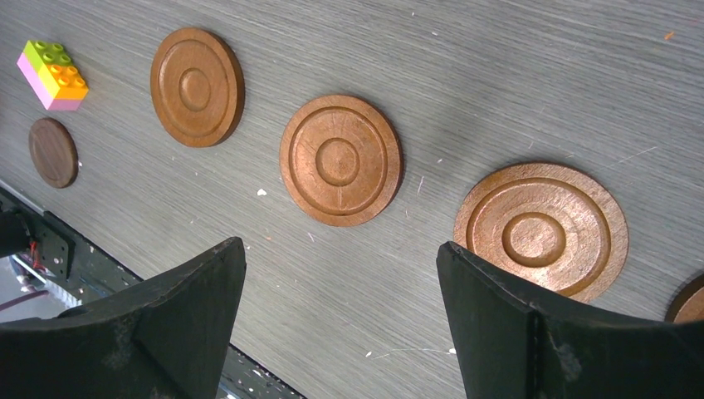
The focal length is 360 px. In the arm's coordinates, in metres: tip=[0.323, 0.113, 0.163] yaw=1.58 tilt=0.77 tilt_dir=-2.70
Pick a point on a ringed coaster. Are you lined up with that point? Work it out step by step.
Ringed coaster: pixel (541, 220)
Spot straight below the gripper: (415, 192)
Error right in the image ≈ 0.091 m
Error up in the image ≈ -0.013 m
Image right, in the arm's axes = (cos(yaw), sin(yaw)) = (cos(1.58), sin(1.58)) = (-0.009, 1.000)
Image up, in the arm's axes = (-sin(yaw), cos(yaw)) = (-1.000, -0.009)
Move = error right × image right + error up × image up = 0.091 × (-0.009, 1.000) + (-0.013) × (-1.000, -0.009) = (0.012, 0.091) m
New position = tip + move = (0.323, 0.113) + (0.012, 0.091) = (0.335, 0.204) m
Distance to move = √(0.012² + 0.091²) = 0.092 m
Lined up (within 0.02 m)? 0.092 ≥ 0.02, so no
